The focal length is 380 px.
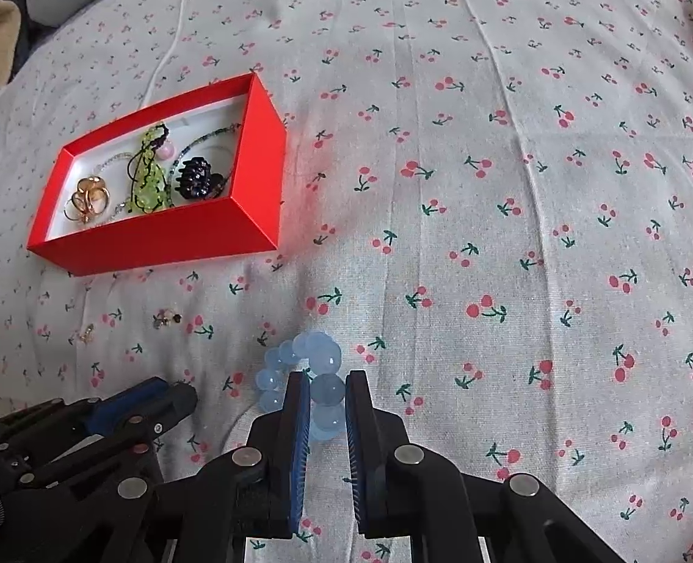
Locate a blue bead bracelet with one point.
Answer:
(327, 389)

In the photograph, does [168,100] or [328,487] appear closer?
[328,487]

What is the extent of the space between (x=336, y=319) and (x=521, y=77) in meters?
0.200

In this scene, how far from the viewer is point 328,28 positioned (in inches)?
10.25

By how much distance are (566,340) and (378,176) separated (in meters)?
0.133

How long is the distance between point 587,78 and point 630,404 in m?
0.210

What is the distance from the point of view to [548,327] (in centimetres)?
15.9

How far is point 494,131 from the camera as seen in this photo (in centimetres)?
19.9

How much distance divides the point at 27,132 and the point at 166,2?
0.292 metres

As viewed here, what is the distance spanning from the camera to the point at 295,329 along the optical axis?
189 millimetres

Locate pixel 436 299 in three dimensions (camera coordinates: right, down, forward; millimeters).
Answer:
(43, 9, 175)

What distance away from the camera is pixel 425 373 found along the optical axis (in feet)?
0.547

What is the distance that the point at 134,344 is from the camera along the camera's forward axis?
0.214 metres

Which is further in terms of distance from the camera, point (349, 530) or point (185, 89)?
point (185, 89)

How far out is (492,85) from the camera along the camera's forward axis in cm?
21.0

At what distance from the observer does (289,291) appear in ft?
0.645

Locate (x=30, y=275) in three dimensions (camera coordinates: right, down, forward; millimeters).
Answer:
(-290, -7, 256)

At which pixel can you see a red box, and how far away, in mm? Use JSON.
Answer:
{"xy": [170, 241], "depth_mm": 197}

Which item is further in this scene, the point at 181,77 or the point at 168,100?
the point at 181,77
